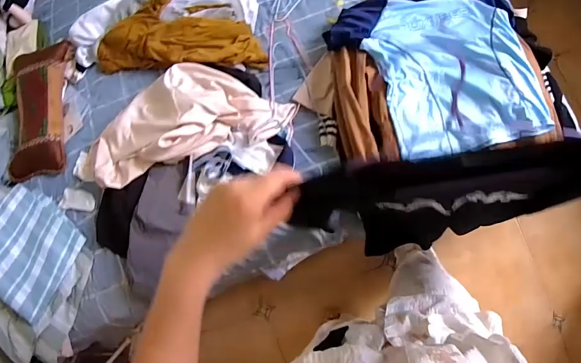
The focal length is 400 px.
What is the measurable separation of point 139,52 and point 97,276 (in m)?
0.693

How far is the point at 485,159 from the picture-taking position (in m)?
0.337

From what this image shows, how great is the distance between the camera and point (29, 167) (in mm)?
1136

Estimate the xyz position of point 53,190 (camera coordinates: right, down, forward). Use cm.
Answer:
(-83.5, 3.6, 119.5)

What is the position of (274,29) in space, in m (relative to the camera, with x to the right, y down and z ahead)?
(-0.059, -0.450, 1.114)

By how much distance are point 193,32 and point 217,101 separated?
26.7 cm

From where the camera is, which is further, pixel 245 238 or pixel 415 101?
pixel 415 101

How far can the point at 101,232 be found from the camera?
107.5 centimetres

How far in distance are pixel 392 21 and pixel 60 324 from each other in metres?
1.334

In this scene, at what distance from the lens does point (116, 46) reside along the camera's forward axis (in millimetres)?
1170

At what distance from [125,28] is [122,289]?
0.801 metres

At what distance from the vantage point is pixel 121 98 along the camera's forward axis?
1196 mm

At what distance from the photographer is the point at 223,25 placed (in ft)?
3.588

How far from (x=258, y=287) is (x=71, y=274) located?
699mm

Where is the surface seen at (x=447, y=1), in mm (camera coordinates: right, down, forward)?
(423, -509, 956)

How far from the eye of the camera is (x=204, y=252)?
1.165ft

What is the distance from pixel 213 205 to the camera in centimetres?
35.1

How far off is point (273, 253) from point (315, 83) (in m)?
0.460

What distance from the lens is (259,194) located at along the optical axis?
1.151ft
